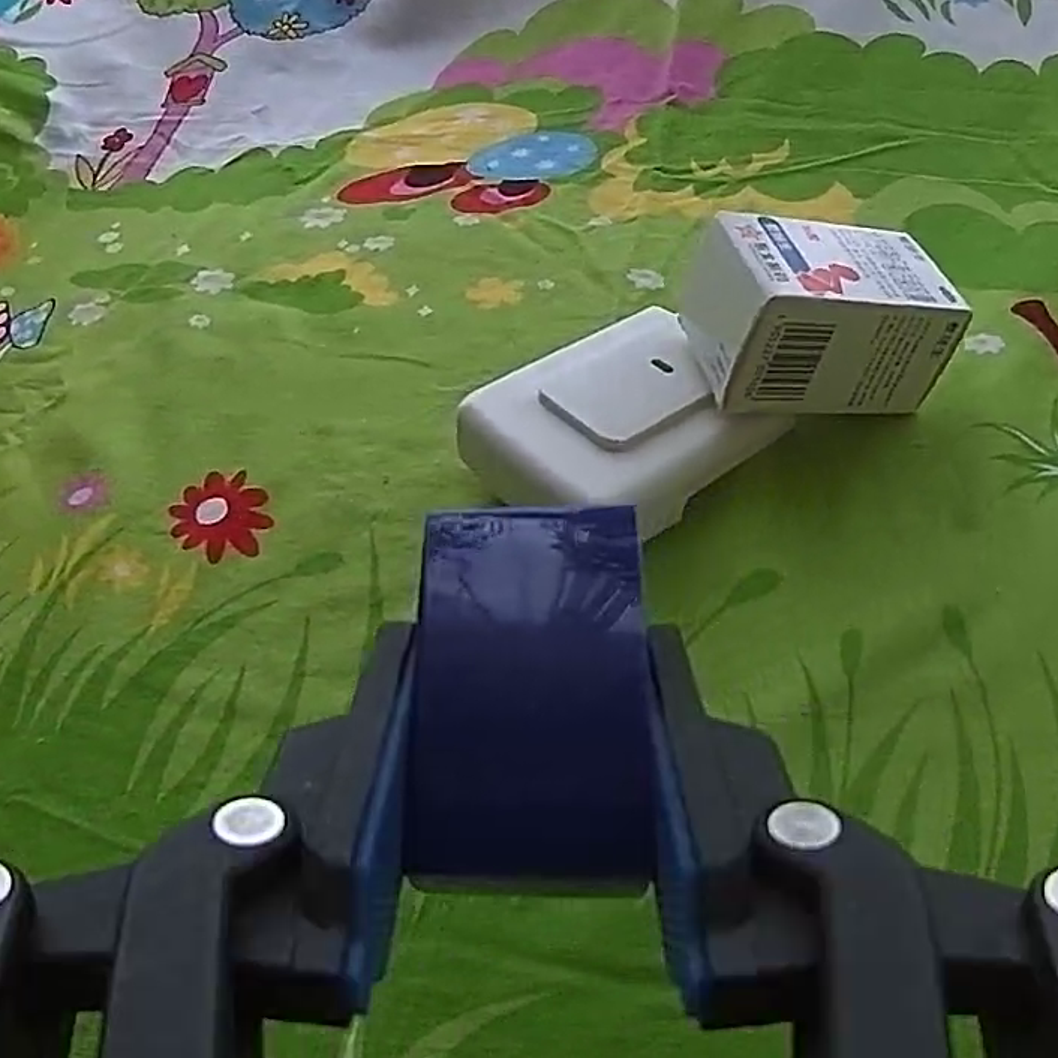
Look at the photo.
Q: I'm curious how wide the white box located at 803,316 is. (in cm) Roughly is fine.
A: 5
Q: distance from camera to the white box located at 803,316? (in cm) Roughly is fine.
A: 22
